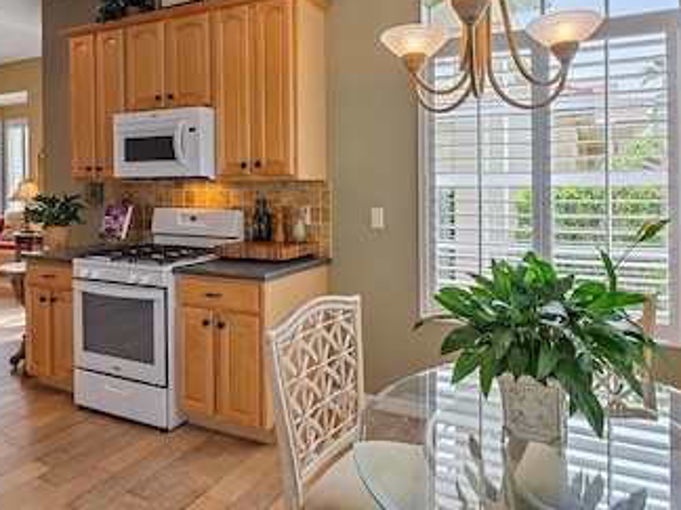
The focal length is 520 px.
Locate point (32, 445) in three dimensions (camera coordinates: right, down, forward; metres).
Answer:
(-1.52, 0.94, 3.00)

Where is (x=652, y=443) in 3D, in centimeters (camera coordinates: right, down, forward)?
(80, 48, 129)

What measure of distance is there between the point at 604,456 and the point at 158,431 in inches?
97.5

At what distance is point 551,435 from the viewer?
4.10 ft

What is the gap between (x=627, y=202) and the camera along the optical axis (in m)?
2.20

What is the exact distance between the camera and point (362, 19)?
2.87 meters

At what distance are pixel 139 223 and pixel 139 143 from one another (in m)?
0.73

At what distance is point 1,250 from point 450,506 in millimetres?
7587

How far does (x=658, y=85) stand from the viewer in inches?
82.1

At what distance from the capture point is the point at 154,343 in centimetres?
301

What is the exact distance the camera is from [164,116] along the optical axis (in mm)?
3224

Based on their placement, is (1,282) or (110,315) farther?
(1,282)

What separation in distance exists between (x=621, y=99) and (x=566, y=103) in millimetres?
243

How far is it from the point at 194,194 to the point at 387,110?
1539 millimetres

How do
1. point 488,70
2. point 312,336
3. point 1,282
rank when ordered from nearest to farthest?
point 488,70, point 312,336, point 1,282

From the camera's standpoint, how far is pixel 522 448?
1.27 meters

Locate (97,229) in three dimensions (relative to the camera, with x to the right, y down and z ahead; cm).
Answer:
(-176, -22, 416)

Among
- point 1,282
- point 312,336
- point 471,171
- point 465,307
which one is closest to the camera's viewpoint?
point 465,307

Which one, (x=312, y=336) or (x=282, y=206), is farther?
(x=282, y=206)

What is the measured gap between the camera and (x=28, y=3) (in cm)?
449

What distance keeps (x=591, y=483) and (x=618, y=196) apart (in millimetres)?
1519

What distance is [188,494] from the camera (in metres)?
2.48
